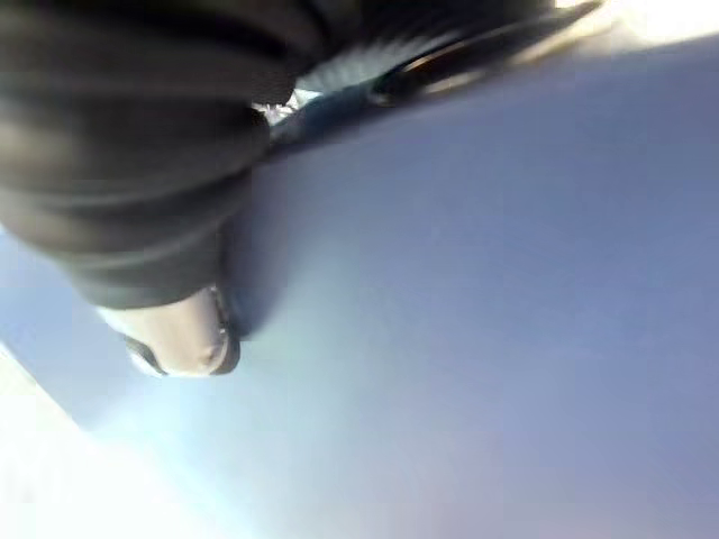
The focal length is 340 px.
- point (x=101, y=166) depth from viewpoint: 5 centimeters
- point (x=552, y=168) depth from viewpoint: 6 centimeters
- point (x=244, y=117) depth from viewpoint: 7 centimeters
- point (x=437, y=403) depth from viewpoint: 9 centimeters
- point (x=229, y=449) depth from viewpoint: 15 centimeters
